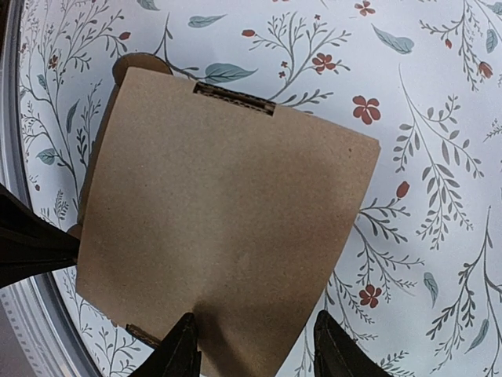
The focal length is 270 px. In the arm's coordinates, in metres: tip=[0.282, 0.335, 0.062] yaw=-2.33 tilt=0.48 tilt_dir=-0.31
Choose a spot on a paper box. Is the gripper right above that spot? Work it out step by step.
Paper box: pixel (222, 195)
Where the gripper would land: (255, 325)
Error right in the picture ≈ -0.008 m
Error up in the picture ≈ 0.050 m
Picture right, in the arm's axes = (cos(yaw), sin(yaw)) = (cos(-2.33), sin(-2.33)) = (-0.688, -0.725)
Picture up, in the arm's axes = (-sin(yaw), cos(yaw)) = (0.725, -0.688)
Move = error right · picture right + error up · picture up = -0.008 · (-0.688, -0.725) + 0.050 · (0.725, -0.688) = (0.042, -0.029) m
New position = tip + move = (0.282, 0.335) + (0.042, -0.029) = (0.324, 0.306) m
Distance to move = √(0.042² + (-0.029)²) = 0.051 m
Lined up (within 0.02 m)? 0.051 ≥ 0.02, so no
